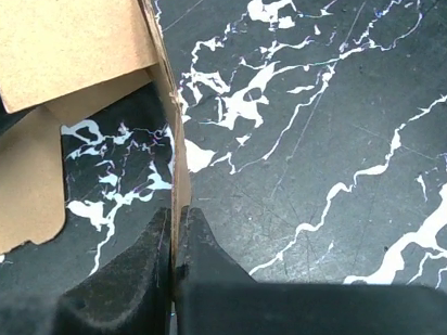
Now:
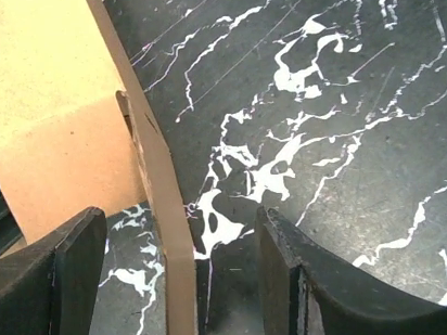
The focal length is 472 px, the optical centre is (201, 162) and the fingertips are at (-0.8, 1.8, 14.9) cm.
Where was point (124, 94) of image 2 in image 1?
out of view
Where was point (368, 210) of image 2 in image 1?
[344, 137]
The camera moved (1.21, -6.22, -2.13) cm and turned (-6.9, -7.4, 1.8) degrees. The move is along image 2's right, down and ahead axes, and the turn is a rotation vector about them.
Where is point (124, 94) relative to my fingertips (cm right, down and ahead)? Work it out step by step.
In image 1: out of view, so can't triangulate
Estimated depth ≈ 15.5 cm
Right of the camera = (x - centre x) * depth / focal length = (124 - 201) * 15.5 / 472 = -2.5 cm
Down from the camera = (y - centre y) * depth / focal length = (94 - 162) * 15.5 / 472 = -2.2 cm
From the fingertips = (right, down, depth) - fingertips = (-2.5, -2.2, 15.5) - (-0.8, 1.8, 14.9) = (-1.7, -4.0, 0.6) cm
Is that point where the fingertips would close? no
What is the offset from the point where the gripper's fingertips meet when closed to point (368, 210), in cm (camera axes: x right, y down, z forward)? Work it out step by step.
In image 1: (344, 137)
Lens distortion: small
With the camera's turn undone = (344, 137) rotated by (6.9, 7.4, -1.8) degrees = (415, 71)
Shift in y = 71 - 210 = -139 px
Pixels from centre = 71 - 162 = -91 px
Depth = (focal length * move down - pixels from centre * move ahead) / shift = (472 * (-6.22) - (-91) * (-2.13)) / (-139) = (-2935.84 - 193.83) / (-139) = -3129.67 / (-139) = 22.5 cm
Right of the camera = (x - centre x) * depth / focal length = (368 - 201) * 22.5 / 472 = 8.0 cm
Down from the camera = (y - centre y) * depth / focal length = (210 - 162) * 22.5 / 472 = 2.3 cm
From the fingertips = (right, down, depth) - fingertips = (8.0, 2.3, 22.5) - (-0.8, 1.8, 14.9) = (8.8, 0.5, 7.6) cm
Is that point where the fingertips would close? no
